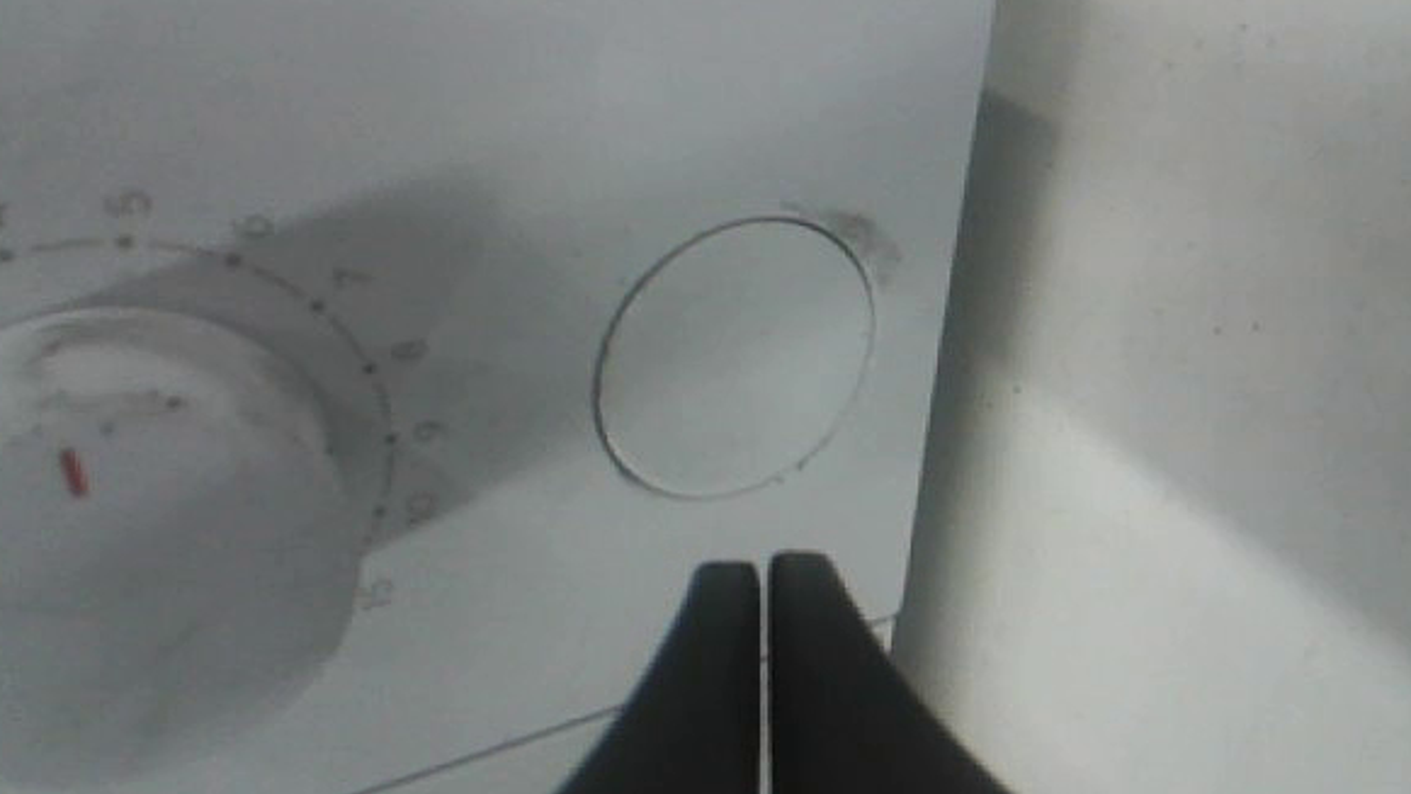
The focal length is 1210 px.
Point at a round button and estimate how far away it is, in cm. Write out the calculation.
Location: (737, 348)
Opposite edges: (668, 490), (801, 223)
Size in pixels = sqrt((801 - 668)**2 + (490 - 223)**2) = 298 px
Actual size ~ 3.3 cm
Depth = focal length * actual size / size in pixels = 1210 * 3.3 / 298 = 13.4 cm
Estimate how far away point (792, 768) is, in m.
0.09
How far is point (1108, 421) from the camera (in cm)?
14.4
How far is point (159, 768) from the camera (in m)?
0.10
